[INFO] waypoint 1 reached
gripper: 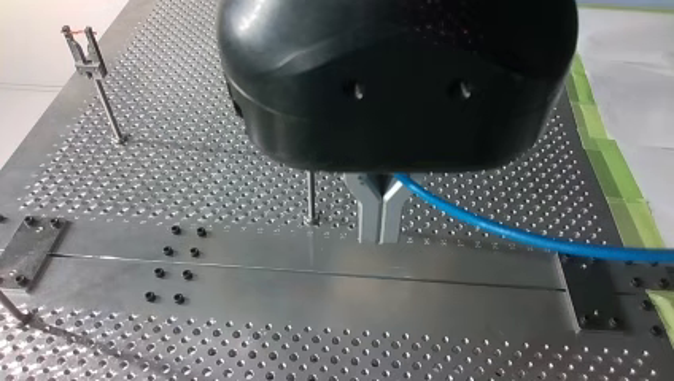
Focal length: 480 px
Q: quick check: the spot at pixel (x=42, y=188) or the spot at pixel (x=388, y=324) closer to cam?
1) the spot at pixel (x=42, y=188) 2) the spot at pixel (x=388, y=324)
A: 2
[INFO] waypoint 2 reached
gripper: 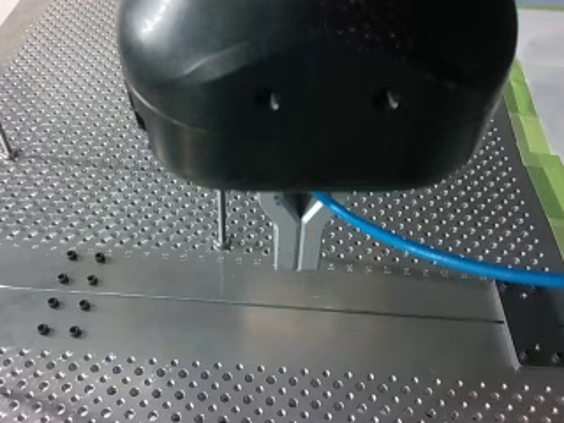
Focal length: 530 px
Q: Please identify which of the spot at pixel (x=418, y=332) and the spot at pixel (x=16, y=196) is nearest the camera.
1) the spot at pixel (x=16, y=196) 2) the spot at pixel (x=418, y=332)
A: 2
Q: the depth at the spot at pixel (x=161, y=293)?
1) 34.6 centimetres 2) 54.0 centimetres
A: 2
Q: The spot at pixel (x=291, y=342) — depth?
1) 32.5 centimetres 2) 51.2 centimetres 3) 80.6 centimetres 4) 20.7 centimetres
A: 2
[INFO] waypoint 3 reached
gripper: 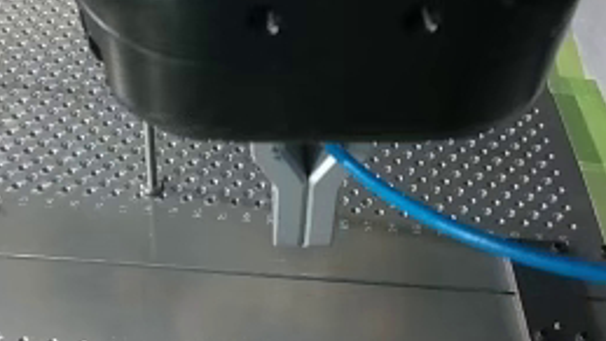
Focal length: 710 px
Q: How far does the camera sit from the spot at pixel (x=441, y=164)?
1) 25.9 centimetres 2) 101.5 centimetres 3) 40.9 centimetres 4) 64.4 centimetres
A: 4
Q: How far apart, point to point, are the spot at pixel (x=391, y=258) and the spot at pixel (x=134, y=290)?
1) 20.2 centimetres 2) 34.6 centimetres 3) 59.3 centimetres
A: 1
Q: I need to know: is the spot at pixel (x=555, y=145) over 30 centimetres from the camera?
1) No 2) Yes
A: 2
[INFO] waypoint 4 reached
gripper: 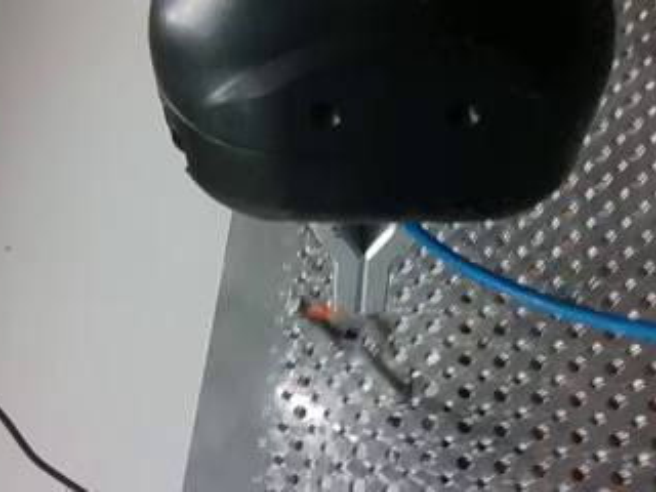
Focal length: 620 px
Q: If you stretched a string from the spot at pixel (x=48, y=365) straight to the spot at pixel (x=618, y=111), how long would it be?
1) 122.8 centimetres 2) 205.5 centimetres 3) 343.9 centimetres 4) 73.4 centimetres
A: 1
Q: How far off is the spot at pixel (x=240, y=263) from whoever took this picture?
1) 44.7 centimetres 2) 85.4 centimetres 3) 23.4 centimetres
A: 1
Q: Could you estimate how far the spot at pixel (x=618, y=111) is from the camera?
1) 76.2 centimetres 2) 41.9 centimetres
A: 2
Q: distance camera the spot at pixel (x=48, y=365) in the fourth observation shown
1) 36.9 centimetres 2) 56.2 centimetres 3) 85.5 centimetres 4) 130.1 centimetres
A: 4
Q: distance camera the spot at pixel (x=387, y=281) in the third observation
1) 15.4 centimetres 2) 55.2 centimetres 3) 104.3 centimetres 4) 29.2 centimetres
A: 2
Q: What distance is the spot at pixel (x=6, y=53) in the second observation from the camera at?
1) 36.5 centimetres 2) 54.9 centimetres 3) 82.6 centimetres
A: 3
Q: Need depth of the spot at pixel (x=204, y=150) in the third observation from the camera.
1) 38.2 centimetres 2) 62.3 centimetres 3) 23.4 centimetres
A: 2
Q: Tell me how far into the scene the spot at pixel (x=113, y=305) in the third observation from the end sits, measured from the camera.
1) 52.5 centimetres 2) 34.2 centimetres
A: 1
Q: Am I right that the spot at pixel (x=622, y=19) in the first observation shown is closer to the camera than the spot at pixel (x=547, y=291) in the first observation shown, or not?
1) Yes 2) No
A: 2
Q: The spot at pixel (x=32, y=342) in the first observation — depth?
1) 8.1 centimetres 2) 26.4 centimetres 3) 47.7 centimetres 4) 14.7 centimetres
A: 3
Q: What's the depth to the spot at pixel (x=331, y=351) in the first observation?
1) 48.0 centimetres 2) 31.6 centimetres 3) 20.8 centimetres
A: 1
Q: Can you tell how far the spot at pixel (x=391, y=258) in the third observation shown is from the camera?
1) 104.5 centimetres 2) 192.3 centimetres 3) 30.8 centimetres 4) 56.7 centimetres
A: 4
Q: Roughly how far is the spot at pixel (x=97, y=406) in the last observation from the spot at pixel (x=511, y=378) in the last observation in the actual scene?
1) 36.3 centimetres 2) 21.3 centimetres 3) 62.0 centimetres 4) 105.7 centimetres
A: 4
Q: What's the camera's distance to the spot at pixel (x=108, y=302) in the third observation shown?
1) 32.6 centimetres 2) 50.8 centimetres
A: 2
